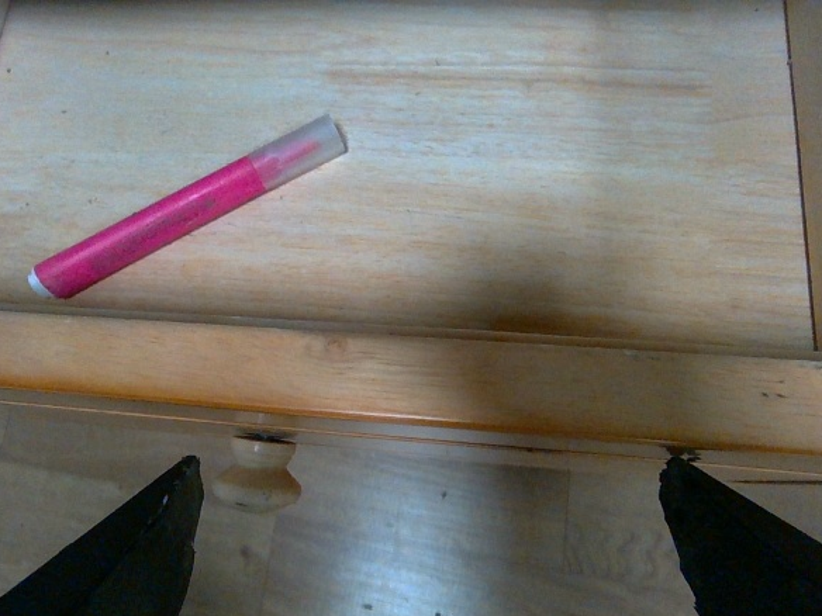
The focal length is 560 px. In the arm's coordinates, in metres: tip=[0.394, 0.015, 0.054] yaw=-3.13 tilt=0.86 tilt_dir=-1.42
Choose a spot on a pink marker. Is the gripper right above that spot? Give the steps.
Pink marker: at (72, 270)
Where the gripper would land: (457, 518)
Gap right in the image ~ -0.130 m
Gap up in the image ~ 0.078 m
Image right, in the arm's axes = (cos(yaw), sin(yaw)) = (cos(-3.13), sin(-3.13)) = (-1.000, -0.012)
Image up, in the arm's axes = (-sin(yaw), cos(yaw)) = (0.012, -1.000)
Move = gap right * image right + gap up * image up = -0.130 * (-1.000, -0.012) + 0.078 * (0.012, -1.000) = (0.131, -0.076) m
Target = tip + move = (0.394, 0.015) + (0.131, -0.076) = (0.525, -0.061) m
Distance to move = sqrt(0.131**2 + (-0.076)**2) = 0.151 m
Lined up (within 0.02 m)? 0.151 >= 0.02, so no
